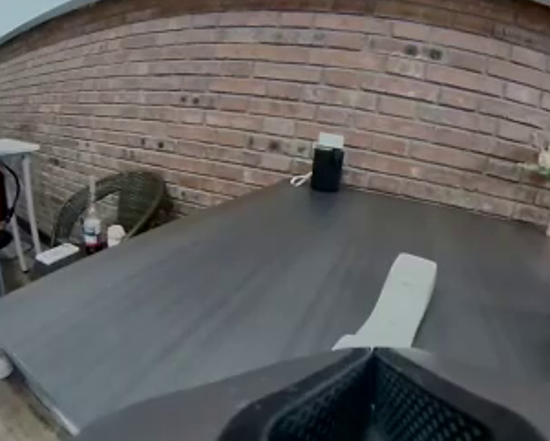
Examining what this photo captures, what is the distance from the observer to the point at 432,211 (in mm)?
649

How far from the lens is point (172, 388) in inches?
7.09

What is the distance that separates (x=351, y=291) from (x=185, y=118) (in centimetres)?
97.7

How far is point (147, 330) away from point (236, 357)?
8.3 cm

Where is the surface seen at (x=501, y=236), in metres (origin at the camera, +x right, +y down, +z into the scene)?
(0.504, 0.044, 0.480)

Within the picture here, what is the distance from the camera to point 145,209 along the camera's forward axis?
1104 millimetres

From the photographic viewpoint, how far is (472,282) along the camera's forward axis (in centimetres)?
30.8

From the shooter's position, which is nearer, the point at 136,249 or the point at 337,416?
the point at 337,416

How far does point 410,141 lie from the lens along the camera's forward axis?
715 mm

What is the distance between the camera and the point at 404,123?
70.9cm

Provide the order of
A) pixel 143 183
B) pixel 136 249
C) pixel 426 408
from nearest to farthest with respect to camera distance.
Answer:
pixel 426 408 < pixel 136 249 < pixel 143 183

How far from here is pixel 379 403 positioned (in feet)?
0.303

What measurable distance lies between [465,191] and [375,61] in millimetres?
482

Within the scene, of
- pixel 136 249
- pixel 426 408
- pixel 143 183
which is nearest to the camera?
pixel 426 408

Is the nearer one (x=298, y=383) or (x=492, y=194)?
(x=298, y=383)

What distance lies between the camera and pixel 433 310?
260 mm

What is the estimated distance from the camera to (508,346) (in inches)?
7.48

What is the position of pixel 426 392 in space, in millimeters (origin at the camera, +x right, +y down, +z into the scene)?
(41, 52, 65)

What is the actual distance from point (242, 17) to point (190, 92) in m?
0.326

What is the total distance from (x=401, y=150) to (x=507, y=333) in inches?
25.19

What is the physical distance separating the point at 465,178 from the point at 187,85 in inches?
40.53

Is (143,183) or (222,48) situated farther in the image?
(143,183)

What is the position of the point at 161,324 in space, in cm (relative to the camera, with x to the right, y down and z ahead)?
(-10.2, 8.9, 24.2)
